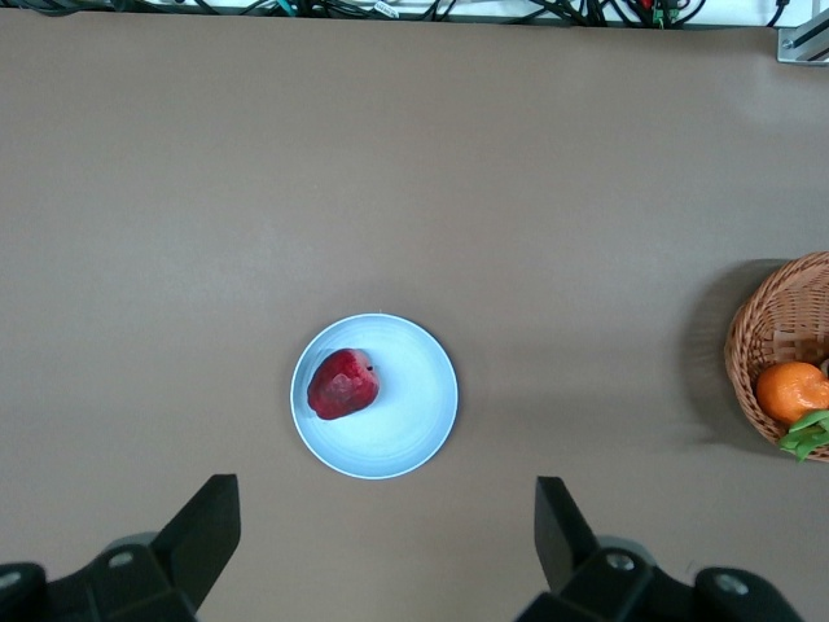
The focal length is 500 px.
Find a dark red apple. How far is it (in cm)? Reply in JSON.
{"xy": [343, 388], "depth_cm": 54.6}
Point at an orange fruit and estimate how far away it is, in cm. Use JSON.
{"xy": [793, 389], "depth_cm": 57.0}
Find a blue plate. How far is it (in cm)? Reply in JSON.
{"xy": [386, 439], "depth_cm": 61.2}
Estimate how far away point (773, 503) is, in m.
0.642
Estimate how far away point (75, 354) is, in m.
0.605
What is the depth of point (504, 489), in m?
0.628
